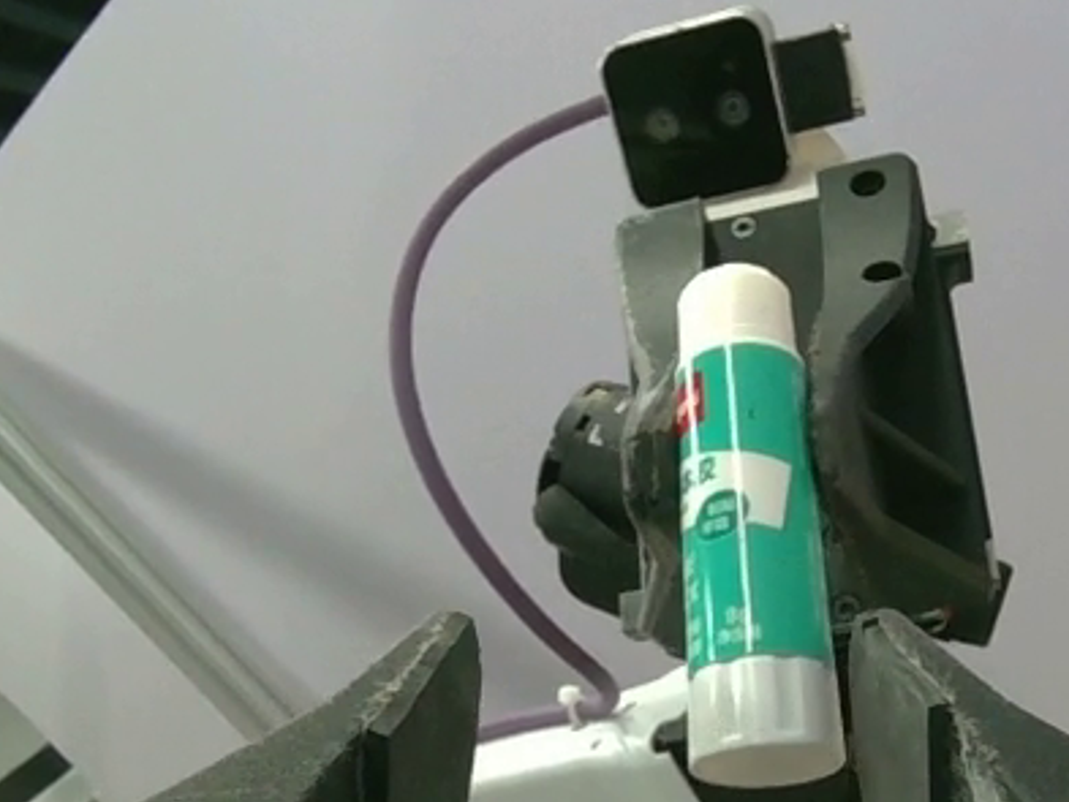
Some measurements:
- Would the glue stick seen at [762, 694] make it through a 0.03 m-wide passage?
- Yes
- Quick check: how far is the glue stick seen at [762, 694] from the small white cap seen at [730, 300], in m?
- 0.061 m
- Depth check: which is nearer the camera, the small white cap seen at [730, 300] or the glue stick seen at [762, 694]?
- The glue stick
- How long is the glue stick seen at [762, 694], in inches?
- 3.0 in
